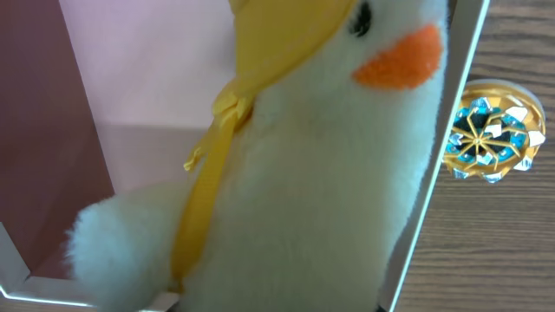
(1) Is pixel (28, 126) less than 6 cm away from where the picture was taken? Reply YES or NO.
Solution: NO.
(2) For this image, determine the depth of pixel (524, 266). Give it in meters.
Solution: Maybe 0.218 m.
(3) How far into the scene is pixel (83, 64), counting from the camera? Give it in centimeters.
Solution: Close to 18.0 cm.
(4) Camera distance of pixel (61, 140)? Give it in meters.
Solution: The depth is 0.171 m.
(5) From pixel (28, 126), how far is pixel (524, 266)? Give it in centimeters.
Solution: approx 34.9 cm
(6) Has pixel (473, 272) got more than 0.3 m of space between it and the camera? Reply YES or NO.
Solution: NO.
